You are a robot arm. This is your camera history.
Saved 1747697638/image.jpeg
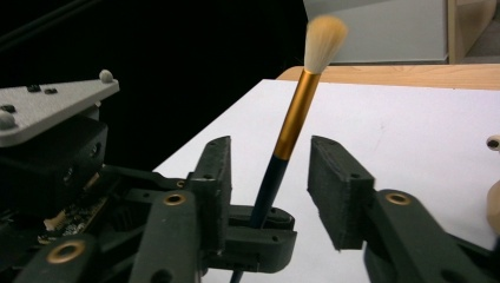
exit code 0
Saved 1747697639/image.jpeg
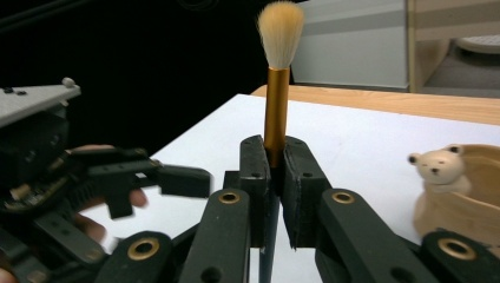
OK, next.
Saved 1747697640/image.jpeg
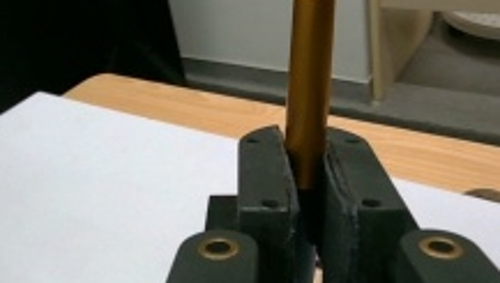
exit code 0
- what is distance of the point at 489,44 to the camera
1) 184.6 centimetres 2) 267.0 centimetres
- 1
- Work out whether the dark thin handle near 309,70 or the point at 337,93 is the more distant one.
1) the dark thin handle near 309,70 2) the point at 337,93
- 2
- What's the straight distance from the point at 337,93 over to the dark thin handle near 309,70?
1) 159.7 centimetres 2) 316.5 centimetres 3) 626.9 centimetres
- 1
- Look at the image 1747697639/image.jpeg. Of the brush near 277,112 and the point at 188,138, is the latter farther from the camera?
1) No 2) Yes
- 2
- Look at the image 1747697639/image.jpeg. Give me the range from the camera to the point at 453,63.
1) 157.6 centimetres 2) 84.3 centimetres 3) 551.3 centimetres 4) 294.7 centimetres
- 1
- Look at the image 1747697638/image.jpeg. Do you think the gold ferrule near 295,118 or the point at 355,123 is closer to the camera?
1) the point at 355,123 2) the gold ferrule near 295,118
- 2
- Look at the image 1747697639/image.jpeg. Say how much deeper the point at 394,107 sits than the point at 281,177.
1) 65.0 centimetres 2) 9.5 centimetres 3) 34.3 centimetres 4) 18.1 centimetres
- 3
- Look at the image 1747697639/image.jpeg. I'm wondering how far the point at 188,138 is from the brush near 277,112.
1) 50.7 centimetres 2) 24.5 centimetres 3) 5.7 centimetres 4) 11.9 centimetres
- 1
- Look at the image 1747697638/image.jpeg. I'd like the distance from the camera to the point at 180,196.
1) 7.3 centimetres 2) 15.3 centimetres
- 1
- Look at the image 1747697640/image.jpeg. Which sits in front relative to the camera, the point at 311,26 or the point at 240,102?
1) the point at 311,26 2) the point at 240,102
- 1
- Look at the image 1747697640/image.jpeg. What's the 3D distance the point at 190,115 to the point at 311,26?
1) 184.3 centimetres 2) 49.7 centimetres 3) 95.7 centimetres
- 2
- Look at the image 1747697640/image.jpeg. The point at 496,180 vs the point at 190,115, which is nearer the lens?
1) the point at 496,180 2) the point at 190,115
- 1
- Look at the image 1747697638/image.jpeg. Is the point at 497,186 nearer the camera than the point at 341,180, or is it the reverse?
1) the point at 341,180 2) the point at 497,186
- 1
